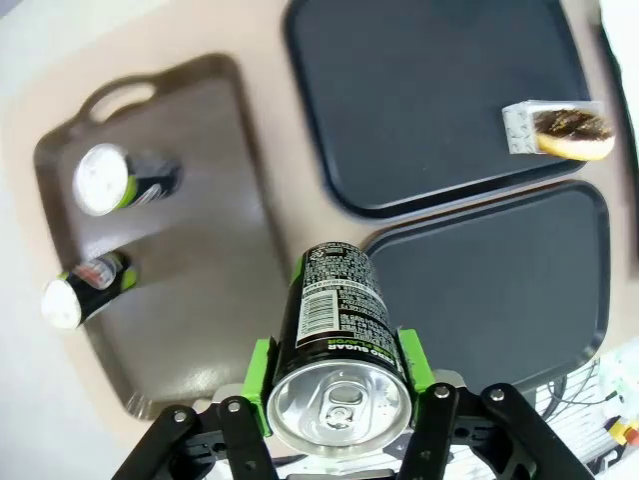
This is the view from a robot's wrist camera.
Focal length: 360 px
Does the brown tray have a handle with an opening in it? Yes, there is a handle with a cut-out opening at one end of the brown tray.
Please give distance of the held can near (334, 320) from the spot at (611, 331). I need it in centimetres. 51.2 centimeters.
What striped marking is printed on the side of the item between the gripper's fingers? A barcode
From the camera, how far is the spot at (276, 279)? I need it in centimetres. 38.6 centimeters.
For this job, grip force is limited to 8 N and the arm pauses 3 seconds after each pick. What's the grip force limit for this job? 8 N
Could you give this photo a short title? Robot gripper above three trays
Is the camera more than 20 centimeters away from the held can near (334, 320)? No.
